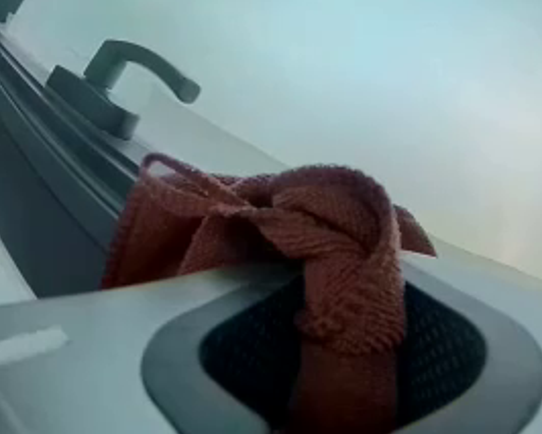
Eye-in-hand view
What depth does the camera see the point at (361, 166) at? Report lengths in cm. Answer: 17.9 cm
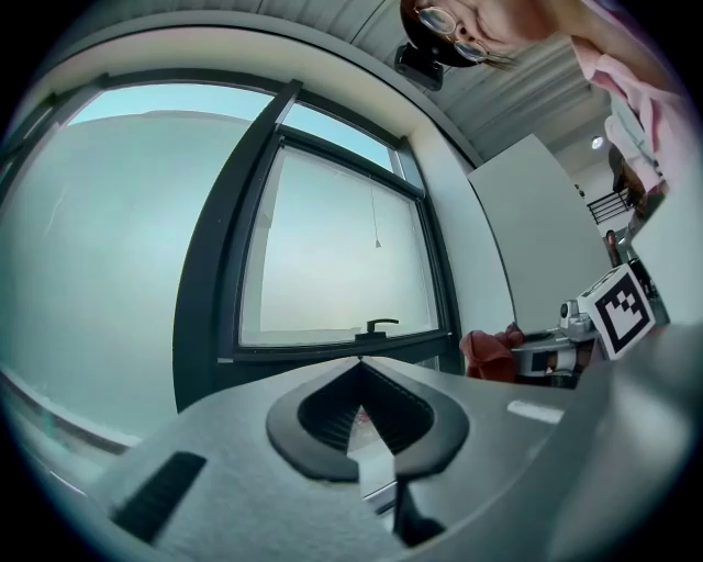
What depth does the camera see the point at (290, 178) at? Report lengths in cm. Answer: 57.1 cm
